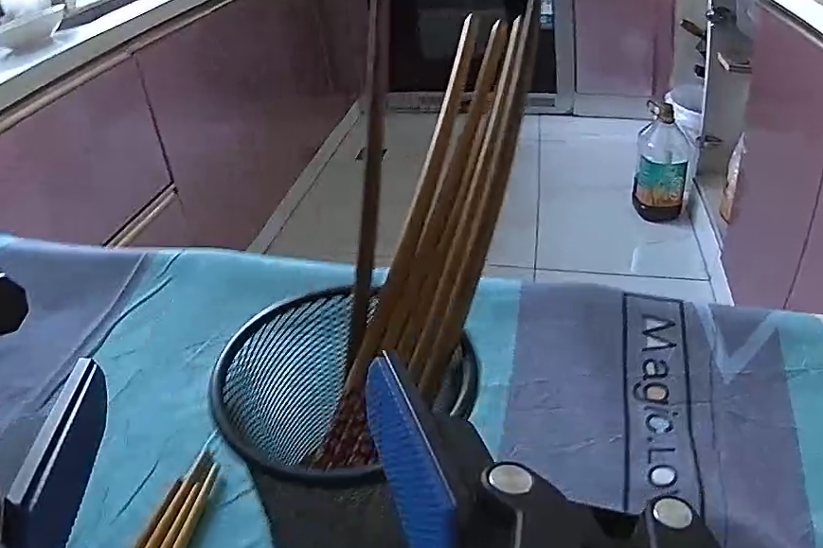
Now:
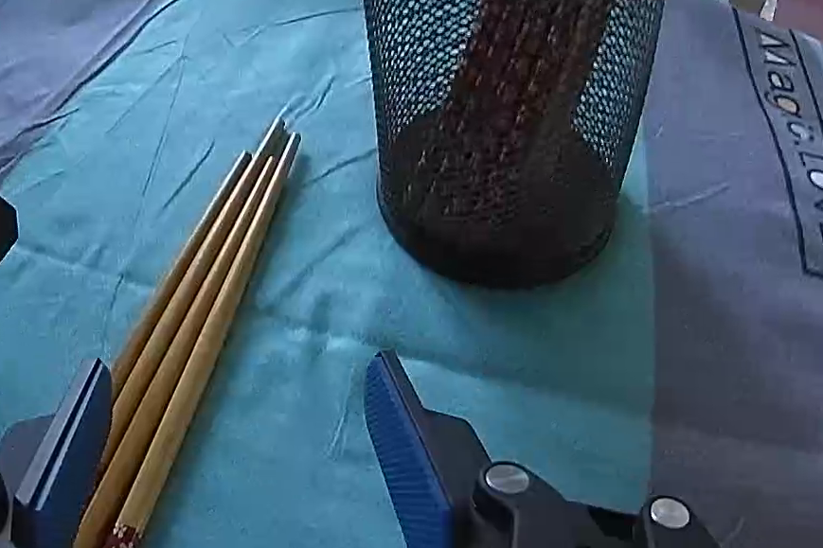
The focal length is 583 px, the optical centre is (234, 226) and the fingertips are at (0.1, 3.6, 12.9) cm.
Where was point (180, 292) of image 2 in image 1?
out of view
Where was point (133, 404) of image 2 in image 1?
out of view
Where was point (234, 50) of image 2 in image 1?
[181, 368]
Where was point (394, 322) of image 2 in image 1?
out of view
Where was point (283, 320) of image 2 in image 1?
out of view
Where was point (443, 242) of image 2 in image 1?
out of view
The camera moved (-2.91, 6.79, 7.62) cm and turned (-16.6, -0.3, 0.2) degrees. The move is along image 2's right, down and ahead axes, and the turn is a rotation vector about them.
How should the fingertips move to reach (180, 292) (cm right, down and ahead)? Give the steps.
Same point in image 1: out of view, so can't triangulate
Depth by eye ≈ 17.3 cm
Right of the camera = (x - centre x) × depth / focal length = (180 - 234) × 17.3 / 583 = -1.6 cm
Down from the camera = (y - centre y) × depth / focal length = (292 - 226) × 17.3 / 583 = 2.0 cm
Offset = (right, down, depth) - fingertips = (-1.6, 2.0, 17.3) - (0.1, 3.6, 12.9) = (-1.7, -1.6, 4.4) cm
Between the fingers? no
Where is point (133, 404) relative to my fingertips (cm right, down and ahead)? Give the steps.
Same point in image 1: out of view, so can't triangulate
Depth by eye ≈ 15.1 cm
Right of the camera ≈ -2.8 cm
Down from the camera ≈ 4.8 cm
Offset = (right, down, depth) - fingertips = (-2.8, 4.8, 15.1) - (0.1, 3.6, 12.9) = (-2.9, 1.2, 2.2) cm
Between the fingers? no
